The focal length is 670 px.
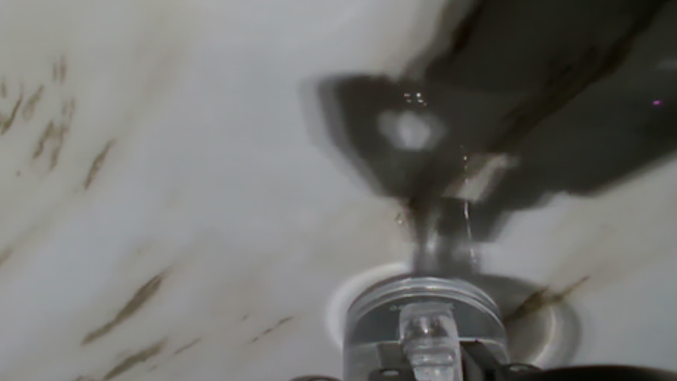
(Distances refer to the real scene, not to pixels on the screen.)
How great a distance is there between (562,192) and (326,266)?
3.99 inches

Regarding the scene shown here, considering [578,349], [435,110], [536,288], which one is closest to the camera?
[435,110]

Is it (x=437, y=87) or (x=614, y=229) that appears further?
(x=614, y=229)

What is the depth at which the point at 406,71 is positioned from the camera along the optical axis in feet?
0.75

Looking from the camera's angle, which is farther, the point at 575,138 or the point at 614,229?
the point at 614,229

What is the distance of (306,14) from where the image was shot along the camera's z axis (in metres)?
0.22

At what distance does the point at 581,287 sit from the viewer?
0.962ft

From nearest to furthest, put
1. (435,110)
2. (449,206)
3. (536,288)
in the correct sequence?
(435,110)
(449,206)
(536,288)

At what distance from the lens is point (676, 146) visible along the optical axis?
0.25 m

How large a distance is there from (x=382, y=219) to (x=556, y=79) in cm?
8.6

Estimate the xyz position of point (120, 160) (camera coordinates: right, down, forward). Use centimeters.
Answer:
(-8.4, -1.2, 25.6)

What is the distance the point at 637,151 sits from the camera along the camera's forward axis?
24.7 centimetres

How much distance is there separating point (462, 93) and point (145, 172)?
0.12 meters

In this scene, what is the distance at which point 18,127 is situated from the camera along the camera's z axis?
0.814ft

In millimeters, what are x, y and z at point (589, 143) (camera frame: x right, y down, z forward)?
(91, -17, 246)

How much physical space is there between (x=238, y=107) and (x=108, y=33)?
50 millimetres

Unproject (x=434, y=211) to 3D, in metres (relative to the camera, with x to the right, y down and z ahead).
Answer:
(0.038, 0.009, 0.268)

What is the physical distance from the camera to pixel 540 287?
0.965ft

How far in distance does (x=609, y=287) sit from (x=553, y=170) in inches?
2.86

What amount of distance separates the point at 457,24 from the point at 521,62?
0.03 metres

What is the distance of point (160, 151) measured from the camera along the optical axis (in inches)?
9.96

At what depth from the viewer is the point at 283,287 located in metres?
0.30

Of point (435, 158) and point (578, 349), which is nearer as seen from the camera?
point (435, 158)
